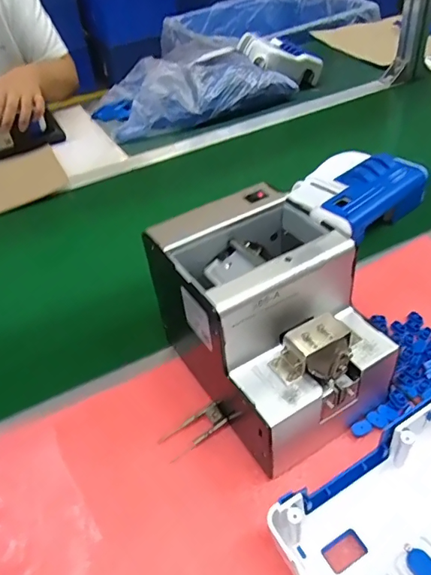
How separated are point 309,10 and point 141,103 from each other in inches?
44.17

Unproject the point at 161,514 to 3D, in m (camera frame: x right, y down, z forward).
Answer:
(-0.041, 0.169, 0.344)

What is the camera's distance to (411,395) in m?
0.396

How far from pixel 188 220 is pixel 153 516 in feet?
0.755

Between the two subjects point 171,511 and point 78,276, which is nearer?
point 171,511

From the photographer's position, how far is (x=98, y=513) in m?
0.345

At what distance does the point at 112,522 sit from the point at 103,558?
0.079 ft

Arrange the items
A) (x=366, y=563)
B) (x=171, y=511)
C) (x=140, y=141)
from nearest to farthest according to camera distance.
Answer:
1. (x=366, y=563)
2. (x=171, y=511)
3. (x=140, y=141)

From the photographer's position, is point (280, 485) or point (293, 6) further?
point (293, 6)

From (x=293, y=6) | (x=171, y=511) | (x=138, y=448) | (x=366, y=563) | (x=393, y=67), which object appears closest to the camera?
(x=366, y=563)

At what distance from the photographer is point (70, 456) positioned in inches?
14.67

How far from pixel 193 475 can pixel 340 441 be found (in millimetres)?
123

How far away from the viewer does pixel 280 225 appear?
1.350 ft

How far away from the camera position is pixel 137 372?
43.9cm

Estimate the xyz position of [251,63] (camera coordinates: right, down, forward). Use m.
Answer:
(0.075, -0.463, 0.954)

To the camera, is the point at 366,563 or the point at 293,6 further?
the point at 293,6

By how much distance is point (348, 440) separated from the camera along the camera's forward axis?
379 mm

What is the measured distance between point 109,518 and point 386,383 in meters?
0.246

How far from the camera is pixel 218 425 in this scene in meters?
0.391

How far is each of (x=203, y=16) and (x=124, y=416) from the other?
154.1 cm

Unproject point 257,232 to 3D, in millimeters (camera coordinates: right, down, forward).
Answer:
(38, -49, 409)

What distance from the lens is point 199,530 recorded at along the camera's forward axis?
0.336 meters

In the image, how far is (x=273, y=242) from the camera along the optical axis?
0.415 meters
